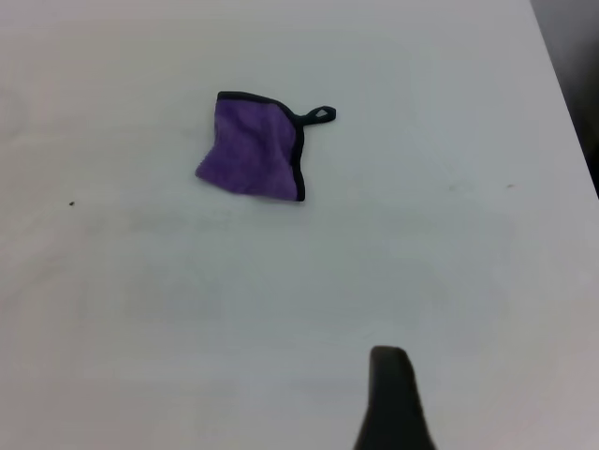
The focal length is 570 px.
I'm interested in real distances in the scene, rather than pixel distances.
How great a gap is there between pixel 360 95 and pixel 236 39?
0.165m

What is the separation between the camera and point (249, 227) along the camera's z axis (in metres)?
0.545

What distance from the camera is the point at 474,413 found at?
460mm

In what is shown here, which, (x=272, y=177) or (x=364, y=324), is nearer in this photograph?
(x=364, y=324)

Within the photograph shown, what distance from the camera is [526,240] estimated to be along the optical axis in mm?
541

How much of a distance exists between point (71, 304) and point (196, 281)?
0.109 m

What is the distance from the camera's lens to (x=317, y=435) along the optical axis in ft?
1.476

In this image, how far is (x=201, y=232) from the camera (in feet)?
1.775

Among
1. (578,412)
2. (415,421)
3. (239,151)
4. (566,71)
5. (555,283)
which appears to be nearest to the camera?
(415,421)

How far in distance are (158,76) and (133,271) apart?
0.242 metres

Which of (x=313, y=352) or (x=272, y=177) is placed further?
(x=272, y=177)

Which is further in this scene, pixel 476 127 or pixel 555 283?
pixel 476 127

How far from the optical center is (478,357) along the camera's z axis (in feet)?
1.584

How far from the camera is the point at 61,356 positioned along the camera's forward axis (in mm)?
480

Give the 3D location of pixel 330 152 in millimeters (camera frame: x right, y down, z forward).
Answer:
(38, -81, 591)

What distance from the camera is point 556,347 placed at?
48.8 cm

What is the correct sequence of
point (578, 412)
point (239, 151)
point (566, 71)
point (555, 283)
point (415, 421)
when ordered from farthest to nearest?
point (566, 71) → point (239, 151) → point (555, 283) → point (578, 412) → point (415, 421)

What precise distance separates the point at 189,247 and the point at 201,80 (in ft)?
0.697

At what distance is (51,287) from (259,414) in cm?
21.8

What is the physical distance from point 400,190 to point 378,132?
7.6 centimetres

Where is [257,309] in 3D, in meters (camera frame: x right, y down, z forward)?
(-0.032, 0.071, 0.502)

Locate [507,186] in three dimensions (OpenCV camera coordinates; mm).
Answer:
(213, -44, 572)

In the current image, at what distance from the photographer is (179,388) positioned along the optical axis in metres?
0.467
